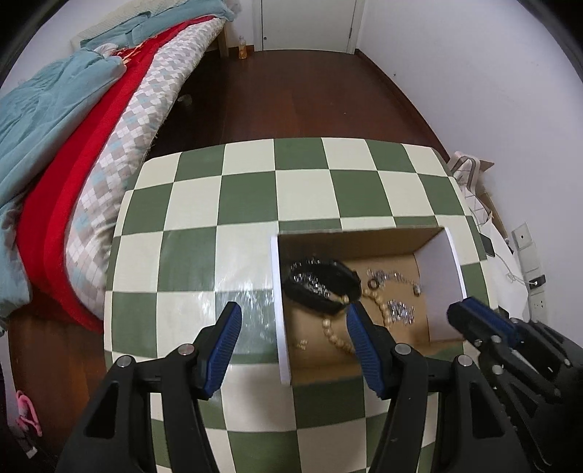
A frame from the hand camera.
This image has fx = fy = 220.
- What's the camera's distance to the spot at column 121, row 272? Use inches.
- It's roughly 9.1 in from the lens.
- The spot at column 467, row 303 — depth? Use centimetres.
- Looks like 12.1 cm.
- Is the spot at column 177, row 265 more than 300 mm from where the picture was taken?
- No
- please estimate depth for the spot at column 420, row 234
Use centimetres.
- Close to 20.9 cm.
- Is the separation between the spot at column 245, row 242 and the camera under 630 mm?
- Yes
